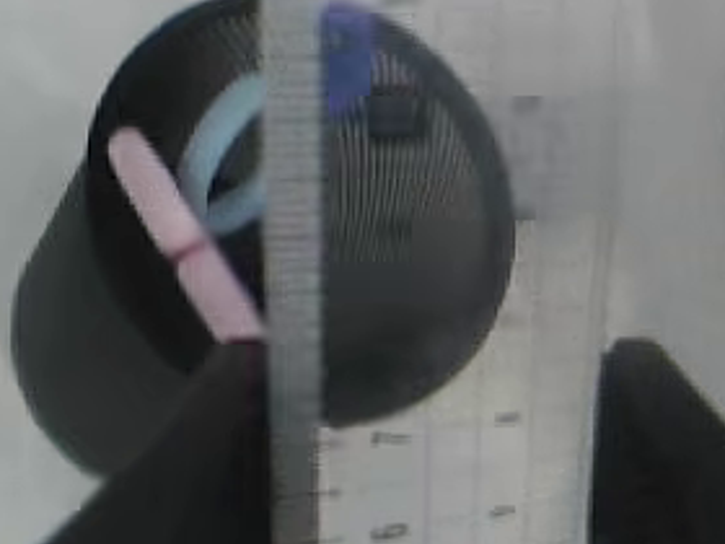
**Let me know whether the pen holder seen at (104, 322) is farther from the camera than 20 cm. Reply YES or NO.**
YES

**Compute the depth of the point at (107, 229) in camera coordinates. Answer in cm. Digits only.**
22.5

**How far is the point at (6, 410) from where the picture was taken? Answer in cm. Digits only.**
30.3

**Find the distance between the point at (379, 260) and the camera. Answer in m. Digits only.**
0.119

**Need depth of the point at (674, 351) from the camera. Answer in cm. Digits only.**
37.9

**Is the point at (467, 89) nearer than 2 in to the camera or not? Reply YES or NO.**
NO

